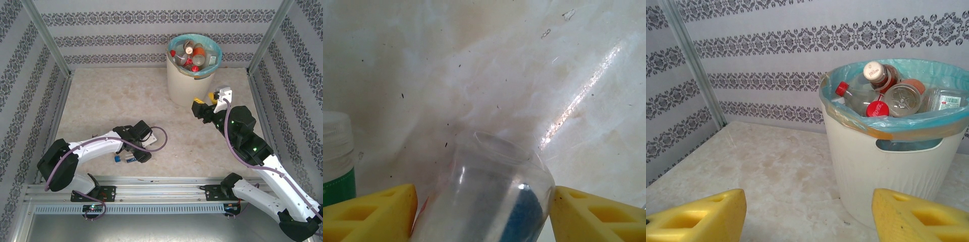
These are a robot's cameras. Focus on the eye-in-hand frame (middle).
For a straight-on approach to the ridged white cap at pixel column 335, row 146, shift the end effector 7 centimetres left and 2 centimetres up.
